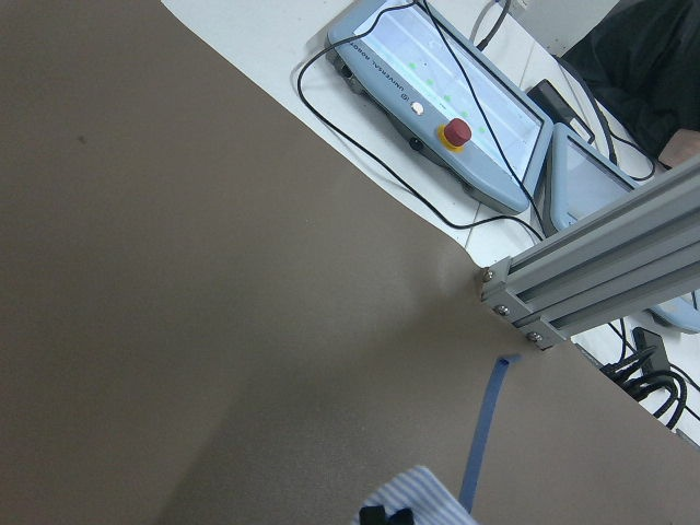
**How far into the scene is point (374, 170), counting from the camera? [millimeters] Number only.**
523

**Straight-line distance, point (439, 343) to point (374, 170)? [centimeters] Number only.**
25

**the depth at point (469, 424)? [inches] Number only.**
12

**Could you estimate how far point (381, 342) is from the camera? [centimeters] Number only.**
30

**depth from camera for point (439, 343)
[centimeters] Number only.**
32

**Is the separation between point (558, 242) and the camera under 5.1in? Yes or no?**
No

